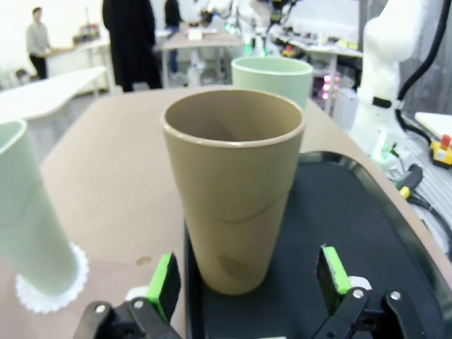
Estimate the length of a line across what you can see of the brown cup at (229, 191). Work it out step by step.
True size ≈ 7.0 cm
Endpoints: (182, 203), (294, 175)
Size in pixels = √((294 − 182)² + (203 − 175)²) = 115 px
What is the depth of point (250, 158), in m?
0.119
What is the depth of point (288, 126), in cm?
16.7
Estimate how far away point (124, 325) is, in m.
0.080
